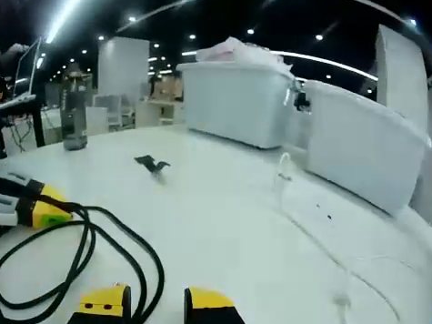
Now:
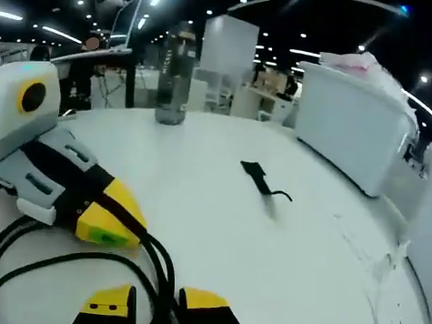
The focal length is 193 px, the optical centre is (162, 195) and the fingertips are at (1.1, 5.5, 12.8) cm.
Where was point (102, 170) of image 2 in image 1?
[36, 182]
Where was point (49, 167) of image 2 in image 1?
[4, 188]
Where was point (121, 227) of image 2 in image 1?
[57, 209]
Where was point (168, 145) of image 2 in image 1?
[79, 164]
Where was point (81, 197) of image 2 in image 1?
[29, 201]
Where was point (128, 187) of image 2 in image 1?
[53, 186]
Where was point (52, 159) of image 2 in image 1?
[3, 184]
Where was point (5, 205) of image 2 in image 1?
out of view
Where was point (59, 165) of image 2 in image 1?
[9, 186]
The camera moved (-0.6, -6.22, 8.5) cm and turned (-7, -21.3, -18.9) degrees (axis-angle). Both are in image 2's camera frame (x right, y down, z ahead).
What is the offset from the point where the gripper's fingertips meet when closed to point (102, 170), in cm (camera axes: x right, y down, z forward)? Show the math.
In image 1: (36, 182)
Lens distortion: too large to triangulate
Estimated depth ≈ 15.8 cm
Right of the camera ≈ -5.1 cm
Down from the camera ≈ -2.1 cm
From the fingertips = (right, down, depth) − fingertips = (-5.1, -2.1, 15.8) − (1.1, 5.5, 12.8) = (-6.2, -7.6, 3.0) cm
Is that point where the fingertips would close? no
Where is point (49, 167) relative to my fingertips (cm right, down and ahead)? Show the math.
In image 1: (4, 188)
Lens distortion: too large to triangulate
Estimated depth ≈ 14.4 cm
Right of the camera ≈ -9.7 cm
Down from the camera ≈ -2.4 cm
From the fingertips = (right, down, depth) − fingertips = (-9.7, -2.4, 14.4) − (1.1, 5.5, 12.8) = (-10.8, -7.9, 1.6) cm
Is that point where the fingertips would close? no
